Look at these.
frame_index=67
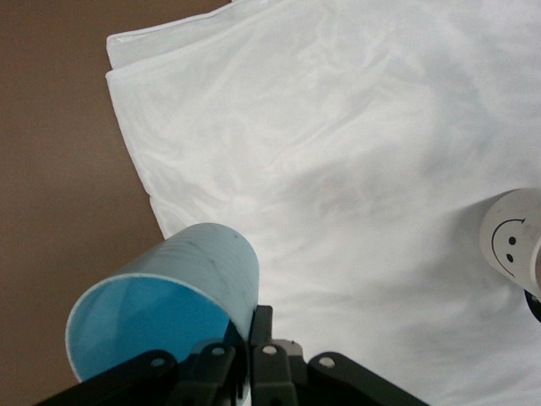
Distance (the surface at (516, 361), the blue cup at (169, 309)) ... 368 mm
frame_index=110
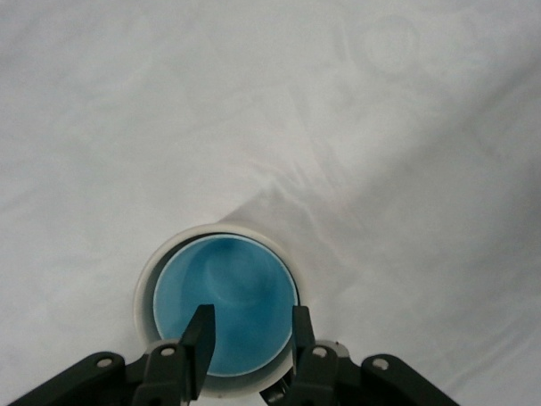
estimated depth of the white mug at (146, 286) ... 181 mm
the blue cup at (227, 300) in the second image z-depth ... 248 mm
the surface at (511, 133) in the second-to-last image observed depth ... 309 mm
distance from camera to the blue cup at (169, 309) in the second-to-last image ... 193 mm
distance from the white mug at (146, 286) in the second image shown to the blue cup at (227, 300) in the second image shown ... 79 mm
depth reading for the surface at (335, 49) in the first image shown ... 301 mm
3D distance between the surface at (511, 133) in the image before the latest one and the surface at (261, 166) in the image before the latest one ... 229 mm
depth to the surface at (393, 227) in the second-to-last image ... 335 mm
